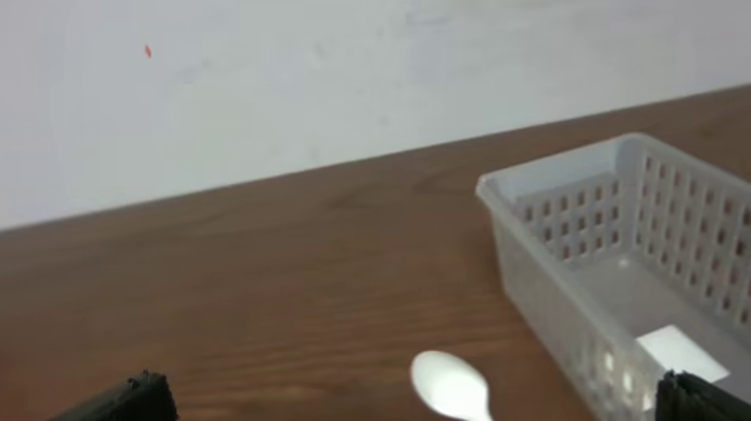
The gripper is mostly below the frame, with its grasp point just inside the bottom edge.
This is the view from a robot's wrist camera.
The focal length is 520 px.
Q: Does the end effector have to travel left to line up with the white basket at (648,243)? Format: JSON
A: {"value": false}
Q: Does the end effector have to travel left to line up with the spoon? Format: JSON
A: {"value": false}
Q: What's the depth of the white basket in this frame (millimeters)? Roughly is fine. Format: JSON
A: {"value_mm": 374}
Q: I need the approach-axis distance from the fingertips to the spoon. I need it in millimeters. Roughly is fine. Format: JSON
A: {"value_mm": 165}
